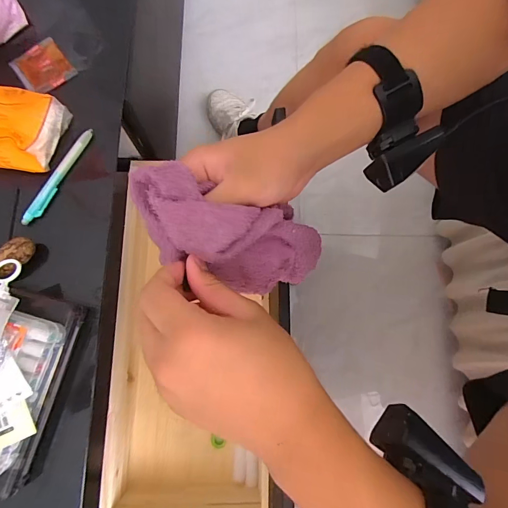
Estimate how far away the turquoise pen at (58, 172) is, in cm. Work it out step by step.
Edges: (90, 129), (25, 225)
Real size across the line of sight ≈ 14.4 cm
Size in the image = sqrt((90 - 25)^2 + (225 - 129)^2) = 116 px
Focal length ≈ 340 px
Depth = focal length * real size / size in the image = 340 * 14.4 / 116 = 42.2 cm
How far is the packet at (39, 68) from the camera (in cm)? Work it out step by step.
Edges: (22, 84), (64, 55)
Real size across the line of sight ≈ 6.9 cm
Size in the image = sqrt((64 - 22)^2 + (84 - 55)^2) = 51 px
Depth = focal length * real size / size in the image = 340 * 6.9 / 51 = 46.0 cm
